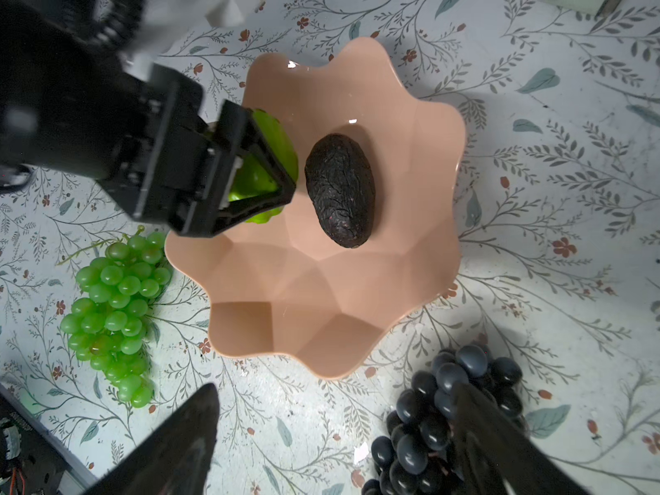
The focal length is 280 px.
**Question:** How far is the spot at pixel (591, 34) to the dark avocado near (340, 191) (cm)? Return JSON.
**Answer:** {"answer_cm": 24.4}

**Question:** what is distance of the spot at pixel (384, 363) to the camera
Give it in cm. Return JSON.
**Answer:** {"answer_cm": 23.9}

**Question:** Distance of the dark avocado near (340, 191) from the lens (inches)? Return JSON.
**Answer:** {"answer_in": 8.4}

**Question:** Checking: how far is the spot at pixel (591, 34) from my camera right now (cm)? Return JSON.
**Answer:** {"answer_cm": 22.0}

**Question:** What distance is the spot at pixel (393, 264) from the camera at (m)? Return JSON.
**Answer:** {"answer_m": 0.227}

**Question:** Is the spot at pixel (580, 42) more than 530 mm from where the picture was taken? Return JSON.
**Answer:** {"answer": false}

